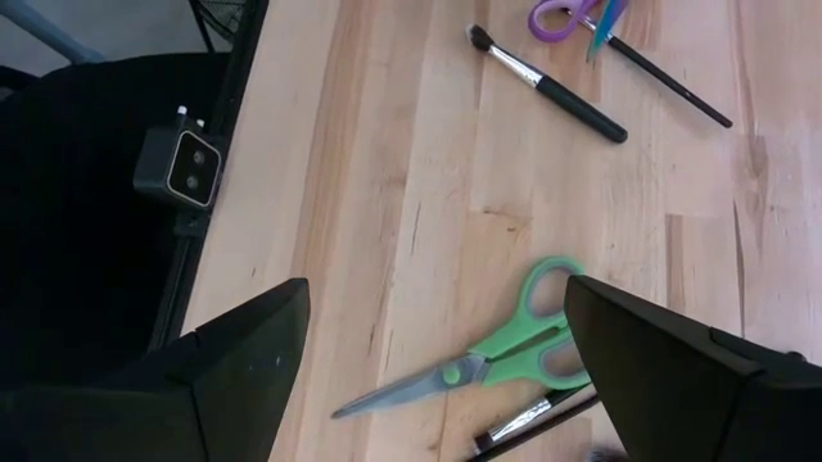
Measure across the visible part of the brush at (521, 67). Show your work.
Real size ≈ 14.2 cm
Edges: (466, 29), (625, 140)
Apparent size = √((625 - 466)² + (140 - 29)²) = 194 px
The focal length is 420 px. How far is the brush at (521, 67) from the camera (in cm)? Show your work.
Depth = focal length × real size / apparent size = 420 × 14.2 / 194 = 30.7 cm
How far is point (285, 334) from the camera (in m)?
0.090
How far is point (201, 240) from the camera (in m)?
0.299
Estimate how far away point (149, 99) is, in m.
0.499
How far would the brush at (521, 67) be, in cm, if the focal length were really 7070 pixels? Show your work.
Depth = focal length × real size / apparent size = 7070 × 14.2 / 194 = 517.5 cm
